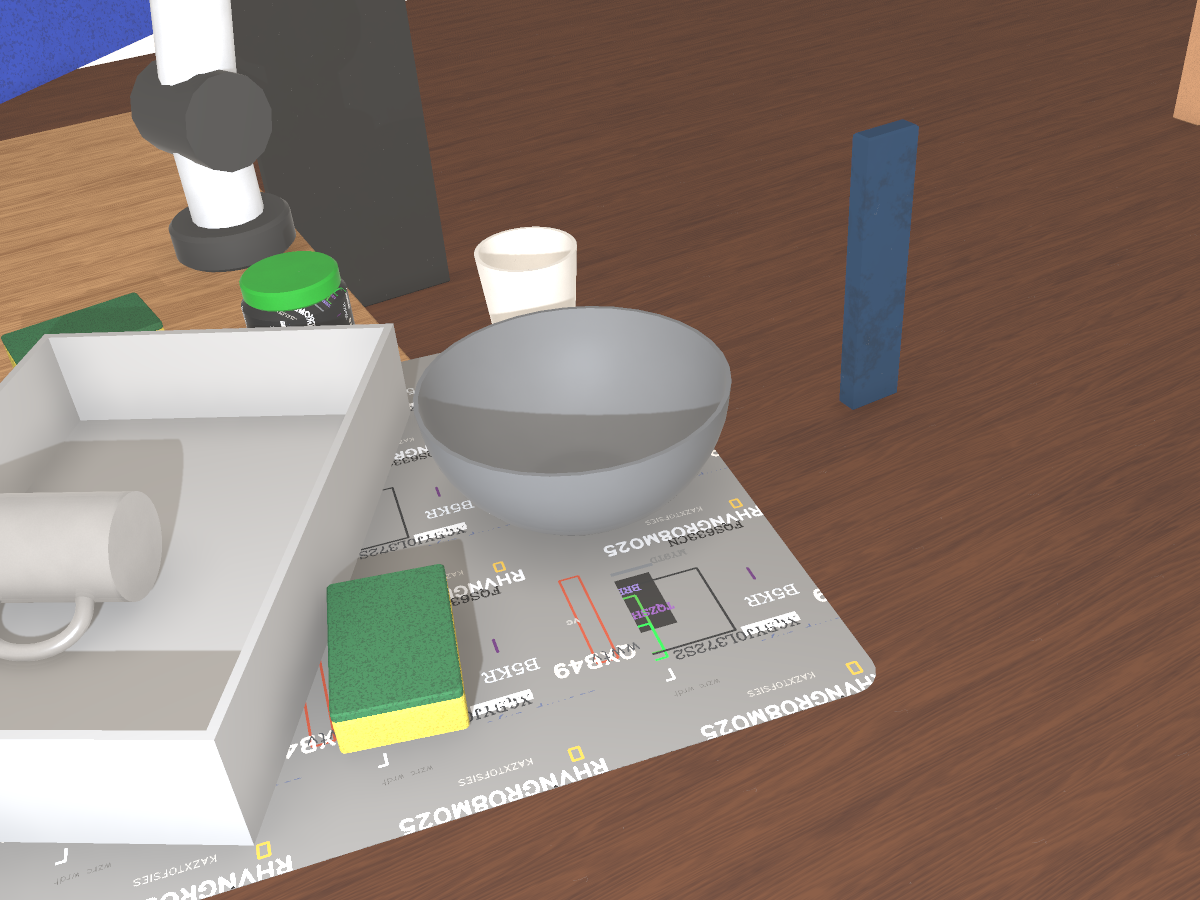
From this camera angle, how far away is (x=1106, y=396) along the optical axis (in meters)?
2.31

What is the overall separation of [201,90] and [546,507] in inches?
22.50

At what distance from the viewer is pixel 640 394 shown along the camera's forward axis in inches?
32.31

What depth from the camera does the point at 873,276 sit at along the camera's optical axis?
217.8 centimetres

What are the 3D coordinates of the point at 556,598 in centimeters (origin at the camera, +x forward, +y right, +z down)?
(70.2, -2.6, 8.8)

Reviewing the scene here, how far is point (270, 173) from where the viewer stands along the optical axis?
257.5 centimetres

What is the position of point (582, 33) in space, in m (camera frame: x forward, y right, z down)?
(4.595, -0.068, -1.613)

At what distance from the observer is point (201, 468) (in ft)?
2.74

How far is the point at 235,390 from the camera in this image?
87.5 cm

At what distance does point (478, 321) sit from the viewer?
9.007 ft

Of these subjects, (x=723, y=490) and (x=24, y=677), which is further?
(x=723, y=490)

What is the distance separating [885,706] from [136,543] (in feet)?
4.11

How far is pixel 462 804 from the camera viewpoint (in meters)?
0.58

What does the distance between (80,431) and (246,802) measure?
1.415 feet

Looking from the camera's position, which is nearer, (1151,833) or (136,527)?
(136,527)

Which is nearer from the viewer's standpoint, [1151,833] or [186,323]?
[186,323]

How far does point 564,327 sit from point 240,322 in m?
0.35

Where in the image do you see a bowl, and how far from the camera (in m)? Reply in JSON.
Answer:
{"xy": [574, 416], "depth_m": 0.830}
